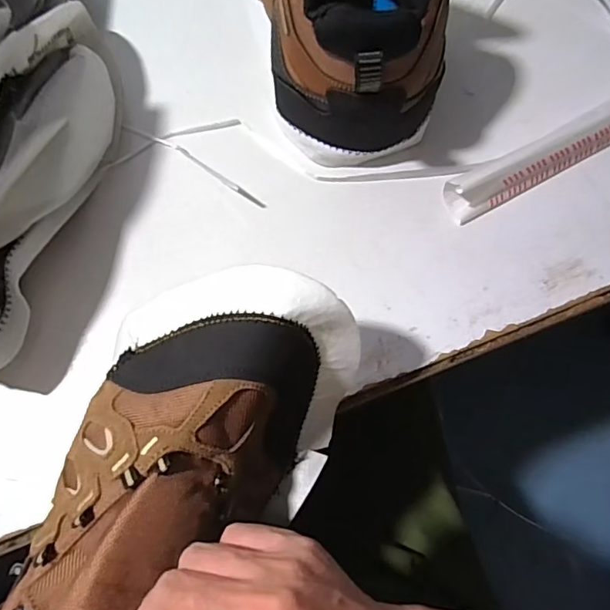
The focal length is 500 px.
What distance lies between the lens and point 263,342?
0.25 meters

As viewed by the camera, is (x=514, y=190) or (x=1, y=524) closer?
(x=1, y=524)

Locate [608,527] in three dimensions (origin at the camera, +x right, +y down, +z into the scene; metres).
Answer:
(0.670, 0.489, 1.087)

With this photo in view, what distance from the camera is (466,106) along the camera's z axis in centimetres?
42.8

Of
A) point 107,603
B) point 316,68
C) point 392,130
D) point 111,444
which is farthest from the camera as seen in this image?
point 392,130

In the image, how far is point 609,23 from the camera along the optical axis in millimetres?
440

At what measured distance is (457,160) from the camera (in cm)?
41.3

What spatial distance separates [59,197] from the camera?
36.5 cm

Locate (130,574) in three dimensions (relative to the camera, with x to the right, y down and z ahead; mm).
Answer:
(-80, 124, 233)

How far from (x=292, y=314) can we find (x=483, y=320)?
18.1 centimetres

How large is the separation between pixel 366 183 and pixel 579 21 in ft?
0.82

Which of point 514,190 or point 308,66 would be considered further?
point 514,190

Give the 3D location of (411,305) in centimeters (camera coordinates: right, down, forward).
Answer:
(8.0, 0.1, 37.6)

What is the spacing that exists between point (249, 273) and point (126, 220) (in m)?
0.17

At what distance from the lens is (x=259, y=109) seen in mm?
418

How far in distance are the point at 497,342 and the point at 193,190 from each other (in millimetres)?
262

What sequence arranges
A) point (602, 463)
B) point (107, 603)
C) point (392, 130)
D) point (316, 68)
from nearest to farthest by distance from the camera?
point (107, 603)
point (316, 68)
point (392, 130)
point (602, 463)

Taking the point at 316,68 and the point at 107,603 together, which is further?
the point at 316,68

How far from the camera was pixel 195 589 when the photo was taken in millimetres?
197

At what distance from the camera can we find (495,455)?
1.06m

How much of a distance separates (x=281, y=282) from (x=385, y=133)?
0.564ft

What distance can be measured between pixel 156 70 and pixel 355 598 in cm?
41.9

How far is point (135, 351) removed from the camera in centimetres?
28.5
